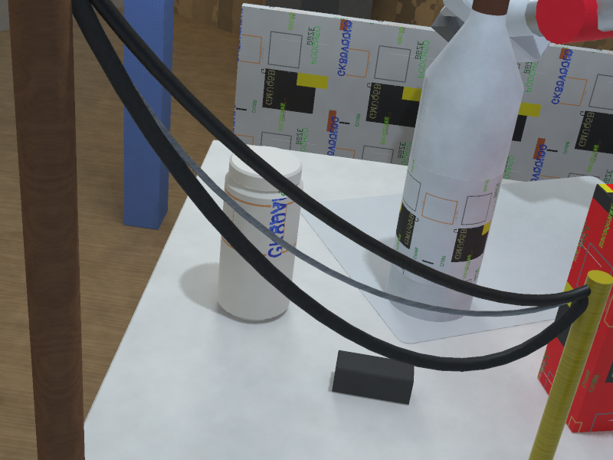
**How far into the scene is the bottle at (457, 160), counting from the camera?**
75.3 cm

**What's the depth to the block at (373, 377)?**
71.7 cm

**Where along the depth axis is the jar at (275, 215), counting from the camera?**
74.7 cm

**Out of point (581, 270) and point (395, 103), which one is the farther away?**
point (395, 103)

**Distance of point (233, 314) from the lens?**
80.3 cm

